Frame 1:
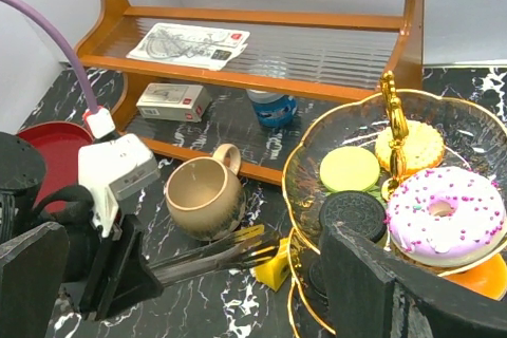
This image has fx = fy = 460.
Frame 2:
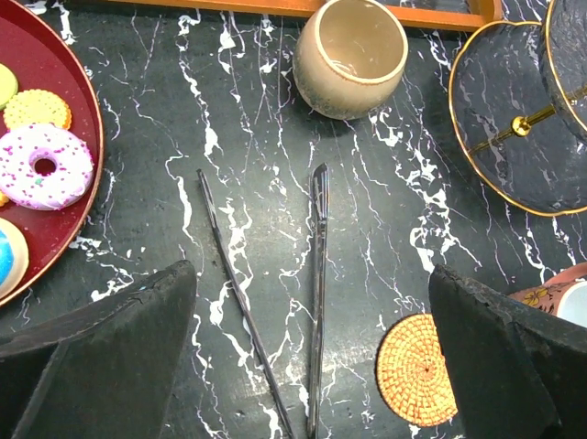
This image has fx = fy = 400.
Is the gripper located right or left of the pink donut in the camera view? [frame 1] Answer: left
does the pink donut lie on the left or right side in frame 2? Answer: left
